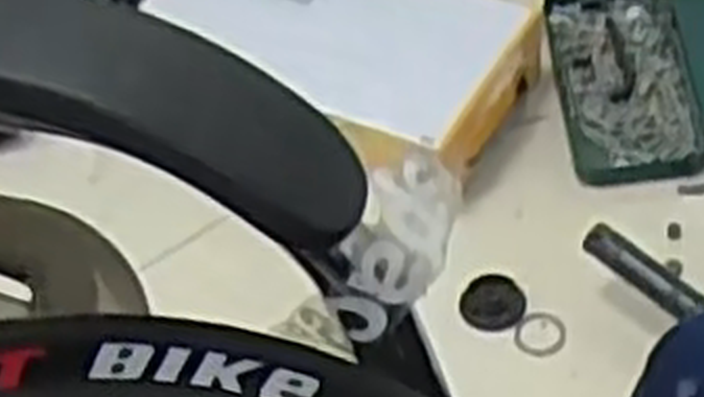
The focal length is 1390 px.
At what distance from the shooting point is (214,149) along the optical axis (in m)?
0.422

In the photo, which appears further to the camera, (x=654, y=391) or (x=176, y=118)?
(x=654, y=391)

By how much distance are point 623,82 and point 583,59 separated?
0.054 meters

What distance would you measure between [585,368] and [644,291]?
7.9cm

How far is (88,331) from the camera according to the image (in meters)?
0.455

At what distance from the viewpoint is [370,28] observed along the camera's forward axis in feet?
4.330

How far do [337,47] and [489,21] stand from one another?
0.474 feet

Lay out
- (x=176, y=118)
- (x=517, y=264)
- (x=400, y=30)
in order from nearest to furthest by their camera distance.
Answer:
(x=176, y=118) → (x=517, y=264) → (x=400, y=30)

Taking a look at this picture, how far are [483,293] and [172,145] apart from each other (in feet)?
2.536

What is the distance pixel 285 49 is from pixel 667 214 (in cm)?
38.8

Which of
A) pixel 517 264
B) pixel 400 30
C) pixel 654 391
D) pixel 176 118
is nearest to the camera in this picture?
pixel 176 118

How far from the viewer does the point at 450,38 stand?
4.313 feet

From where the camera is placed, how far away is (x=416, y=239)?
1.536 feet

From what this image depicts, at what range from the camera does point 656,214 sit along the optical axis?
1.216 m

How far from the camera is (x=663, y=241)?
119.1cm

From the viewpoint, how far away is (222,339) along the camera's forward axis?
46.9 centimetres

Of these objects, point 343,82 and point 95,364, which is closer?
point 95,364

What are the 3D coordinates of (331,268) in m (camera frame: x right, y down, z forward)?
(-0.007, 0.023, 0.468)

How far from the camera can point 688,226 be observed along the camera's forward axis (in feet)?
3.908

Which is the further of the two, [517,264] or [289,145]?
[517,264]

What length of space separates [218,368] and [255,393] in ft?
0.053

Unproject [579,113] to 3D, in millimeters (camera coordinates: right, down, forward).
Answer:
(215, -80, 1310)

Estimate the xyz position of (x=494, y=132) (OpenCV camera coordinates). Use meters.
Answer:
(0.132, -0.061, 1.297)
